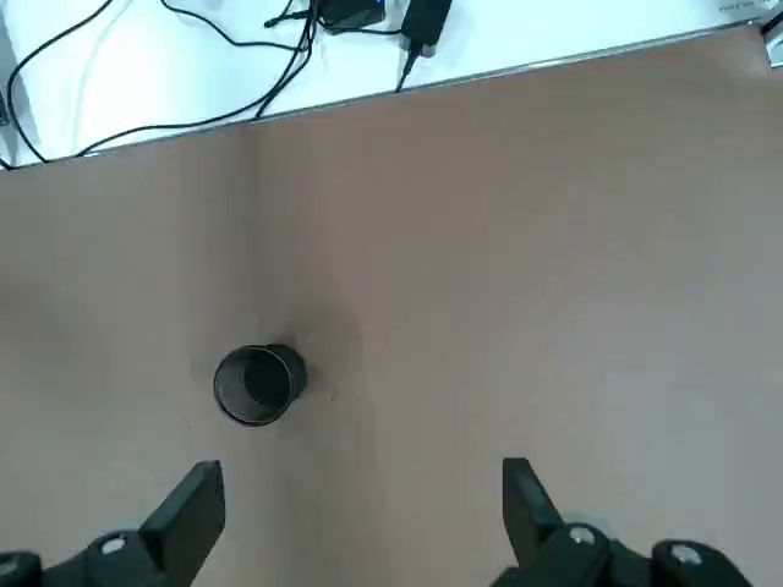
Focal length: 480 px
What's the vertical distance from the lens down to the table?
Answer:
approximately 24.3 inches
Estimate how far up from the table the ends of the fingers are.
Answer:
approximately 18.1 inches
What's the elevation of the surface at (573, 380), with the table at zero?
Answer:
approximately 0.0 inches
